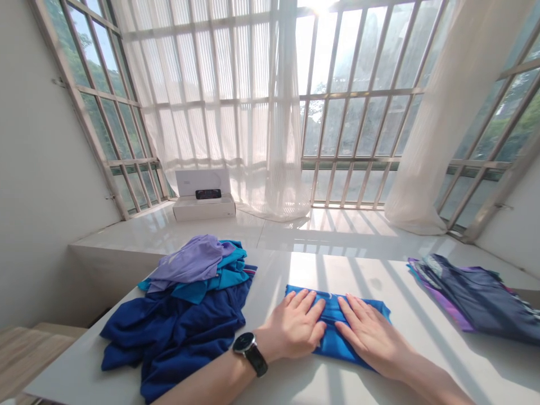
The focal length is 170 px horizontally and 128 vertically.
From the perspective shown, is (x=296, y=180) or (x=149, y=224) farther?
(x=149, y=224)

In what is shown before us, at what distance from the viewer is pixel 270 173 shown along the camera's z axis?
1.087 meters

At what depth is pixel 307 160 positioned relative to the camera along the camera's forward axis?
1.117 m

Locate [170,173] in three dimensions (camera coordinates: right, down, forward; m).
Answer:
(-0.714, -0.270, 1.197)

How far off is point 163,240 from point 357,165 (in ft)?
5.503

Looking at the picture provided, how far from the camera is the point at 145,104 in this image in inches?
37.61

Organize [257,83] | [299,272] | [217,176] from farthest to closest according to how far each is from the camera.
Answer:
[217,176]
[257,83]
[299,272]

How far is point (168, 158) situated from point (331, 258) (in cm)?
124.6

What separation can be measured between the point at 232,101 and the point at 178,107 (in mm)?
327

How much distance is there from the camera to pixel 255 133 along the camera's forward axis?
3.314 feet

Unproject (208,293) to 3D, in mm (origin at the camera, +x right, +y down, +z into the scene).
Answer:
(-138, 272, 385)

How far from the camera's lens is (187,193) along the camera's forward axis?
113.6 cm

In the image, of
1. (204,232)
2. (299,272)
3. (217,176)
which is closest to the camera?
(299,272)

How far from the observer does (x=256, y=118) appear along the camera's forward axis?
97.9 centimetres

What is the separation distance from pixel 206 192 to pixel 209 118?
59.5cm

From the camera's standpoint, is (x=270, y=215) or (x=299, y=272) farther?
(x=270, y=215)

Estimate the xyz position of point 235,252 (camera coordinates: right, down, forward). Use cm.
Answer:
(-10.1, 19.2, 50.7)

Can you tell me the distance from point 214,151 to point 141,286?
0.981 m

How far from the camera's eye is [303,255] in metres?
0.631

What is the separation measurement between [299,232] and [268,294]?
3.240 ft

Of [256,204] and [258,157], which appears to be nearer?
[258,157]

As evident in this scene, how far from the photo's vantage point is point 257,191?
44.35 inches

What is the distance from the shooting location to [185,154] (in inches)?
45.08
